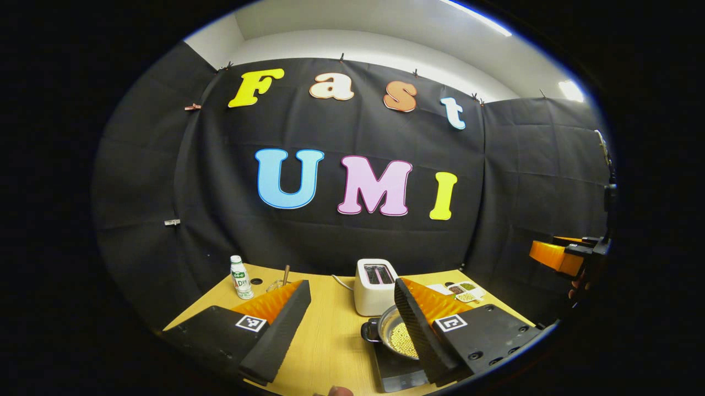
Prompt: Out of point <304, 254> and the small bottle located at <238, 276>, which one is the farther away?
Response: point <304, 254>

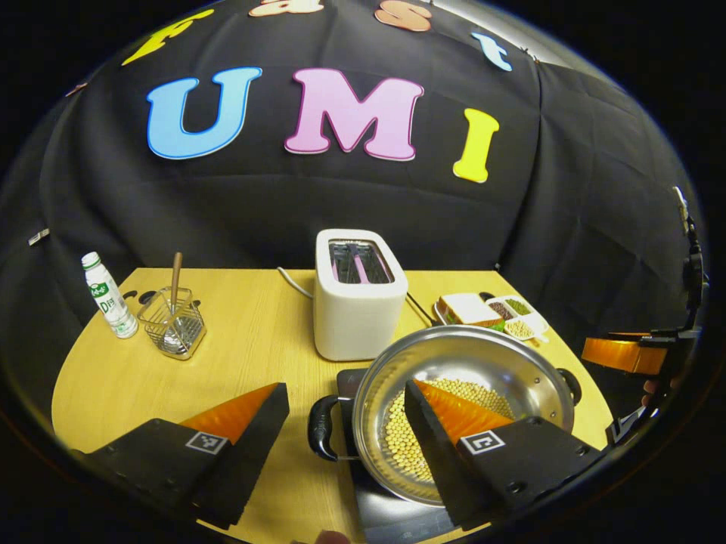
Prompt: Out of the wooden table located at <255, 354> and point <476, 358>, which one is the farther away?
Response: the wooden table located at <255, 354>

